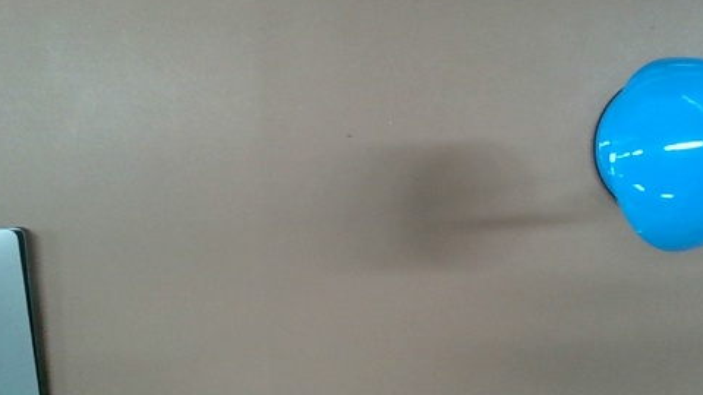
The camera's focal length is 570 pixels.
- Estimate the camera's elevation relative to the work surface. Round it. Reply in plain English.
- The lens's height over the work surface is 56 cm.
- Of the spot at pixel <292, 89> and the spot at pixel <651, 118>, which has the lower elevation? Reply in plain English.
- The one that's lower is the spot at pixel <292, 89>.
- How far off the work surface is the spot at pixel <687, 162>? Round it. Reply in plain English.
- Relative to the work surface, the height of the spot at pixel <687, 162> is 25 cm.
